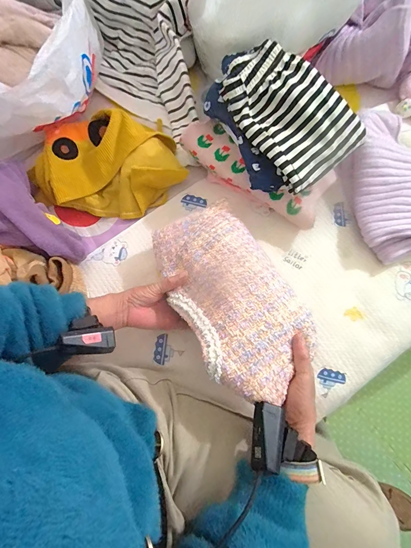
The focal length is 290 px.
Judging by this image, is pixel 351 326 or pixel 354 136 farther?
pixel 351 326

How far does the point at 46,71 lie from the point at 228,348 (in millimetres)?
446

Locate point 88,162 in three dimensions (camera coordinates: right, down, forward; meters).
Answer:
(-0.213, -0.204, 0.535)

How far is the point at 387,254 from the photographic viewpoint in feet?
1.66

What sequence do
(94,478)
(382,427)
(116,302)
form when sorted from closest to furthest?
(94,478) → (116,302) → (382,427)

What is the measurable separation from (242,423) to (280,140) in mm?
420

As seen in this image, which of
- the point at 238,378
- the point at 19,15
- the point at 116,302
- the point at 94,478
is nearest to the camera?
the point at 94,478

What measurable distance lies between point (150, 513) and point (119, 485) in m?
0.07

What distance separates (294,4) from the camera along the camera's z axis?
45.0 cm

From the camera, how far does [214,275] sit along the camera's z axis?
42.7cm

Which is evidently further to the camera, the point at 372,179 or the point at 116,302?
the point at 372,179

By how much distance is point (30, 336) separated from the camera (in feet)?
1.14

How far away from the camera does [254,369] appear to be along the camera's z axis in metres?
0.36

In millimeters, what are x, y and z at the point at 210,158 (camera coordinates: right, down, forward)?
(9, -207, 525)

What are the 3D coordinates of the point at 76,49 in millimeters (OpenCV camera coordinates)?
(-197, -343, 449)

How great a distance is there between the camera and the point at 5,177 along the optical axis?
47.9cm

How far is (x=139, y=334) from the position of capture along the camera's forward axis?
0.51 metres

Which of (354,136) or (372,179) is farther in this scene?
(372,179)

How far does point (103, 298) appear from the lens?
437 millimetres

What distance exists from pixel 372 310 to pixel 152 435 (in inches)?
16.42

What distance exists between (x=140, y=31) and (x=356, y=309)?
729 millimetres

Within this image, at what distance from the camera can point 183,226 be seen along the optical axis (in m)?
0.49

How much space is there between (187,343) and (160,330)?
0.05 metres
